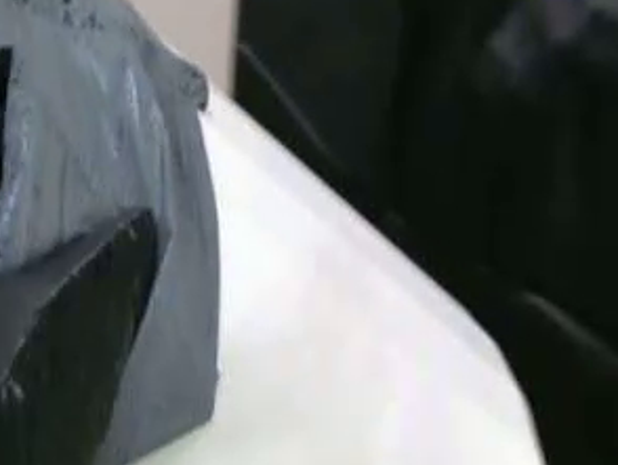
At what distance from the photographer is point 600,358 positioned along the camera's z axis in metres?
0.30

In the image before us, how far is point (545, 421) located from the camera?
0.33m

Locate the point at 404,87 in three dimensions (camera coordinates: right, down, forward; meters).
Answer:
(0.058, -0.066, 0.408)

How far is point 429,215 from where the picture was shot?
40.0 cm

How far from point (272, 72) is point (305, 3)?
0.04 meters

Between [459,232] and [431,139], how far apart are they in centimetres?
4.5

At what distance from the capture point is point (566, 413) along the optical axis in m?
0.32

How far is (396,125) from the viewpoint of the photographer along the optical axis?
41.5 cm

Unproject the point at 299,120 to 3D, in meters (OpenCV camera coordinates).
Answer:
(-0.006, -0.052, 0.430)

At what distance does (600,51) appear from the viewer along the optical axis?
12.04 inches

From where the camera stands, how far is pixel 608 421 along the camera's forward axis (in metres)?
0.30

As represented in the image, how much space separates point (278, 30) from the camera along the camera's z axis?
0.42 m

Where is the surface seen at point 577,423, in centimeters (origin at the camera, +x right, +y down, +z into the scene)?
(12.6, 6.8, 31.2)

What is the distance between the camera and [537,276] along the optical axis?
33.8cm

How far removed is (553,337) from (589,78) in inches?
3.75
